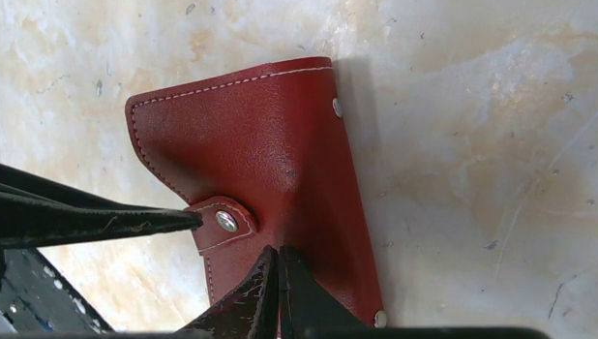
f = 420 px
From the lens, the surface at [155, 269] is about 0.233 metres away.
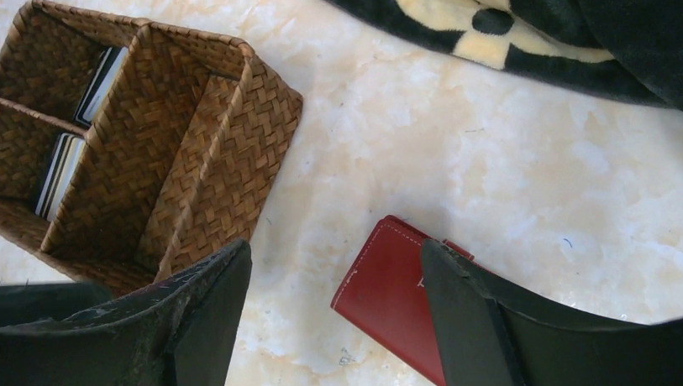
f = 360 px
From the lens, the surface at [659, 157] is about 0.216 metres away.
